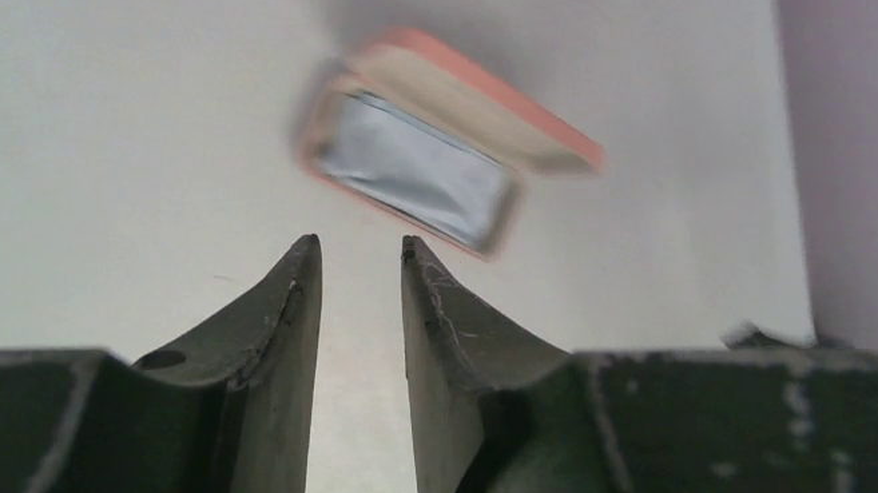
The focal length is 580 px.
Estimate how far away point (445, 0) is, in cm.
39.9
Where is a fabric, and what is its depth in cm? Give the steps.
Pixel: (393, 158)
Endpoints: (396, 208), (436, 128)
Apparent size = sqrt((436 - 396)^2 + (208 - 128)^2) = 89 px
Actual size: about 5.9 cm
Depth = focal length * actual size / apparent size = 580 * 5.9 / 89 = 38.4 cm
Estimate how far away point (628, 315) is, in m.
0.489
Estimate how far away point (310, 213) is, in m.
0.362
